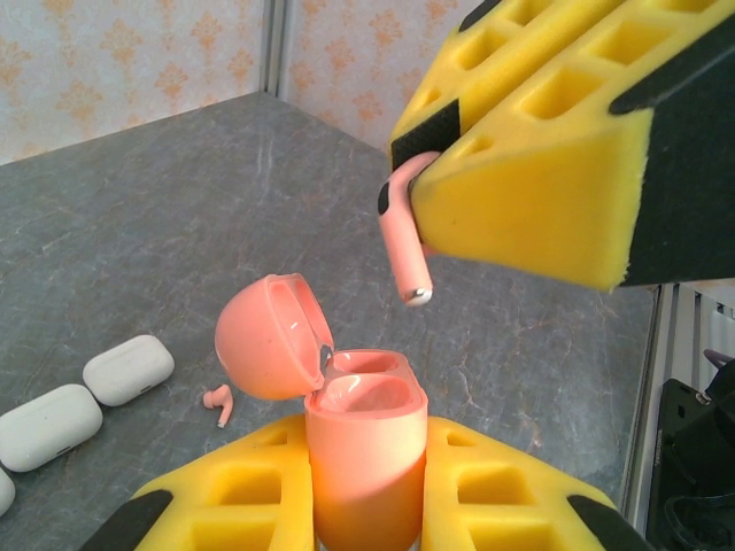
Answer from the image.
1. Depth comparison between the small salmon-pink plastic earbud seen at (404, 247) and the point at (440, 349): which is farther?
the point at (440, 349)
2. distance from the salmon-pink pebble-shaped plastic charging case seen at (365, 442) to the small salmon-pink plastic earbud seen at (404, 247)?
1.4 inches
3. In terms of depth, which comes first from the camera: the point at (411, 293) or the point at (38, 184)?
the point at (411, 293)
4. distance camera the salmon-pink pebble-shaped plastic charging case seen at (365, 442)
2.7 inches
